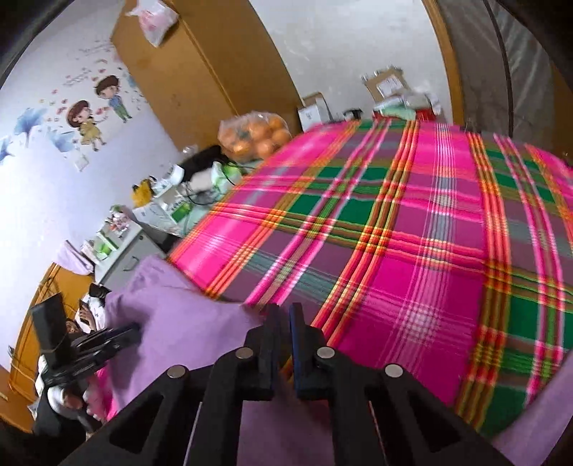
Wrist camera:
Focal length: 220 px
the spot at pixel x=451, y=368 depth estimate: 4 inches
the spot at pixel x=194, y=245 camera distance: 13 inches
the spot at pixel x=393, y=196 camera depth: 9 inches
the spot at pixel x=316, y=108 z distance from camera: 44 inches
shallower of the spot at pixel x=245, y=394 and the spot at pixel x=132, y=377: The spot at pixel x=245, y=394
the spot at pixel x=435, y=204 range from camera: 8 inches
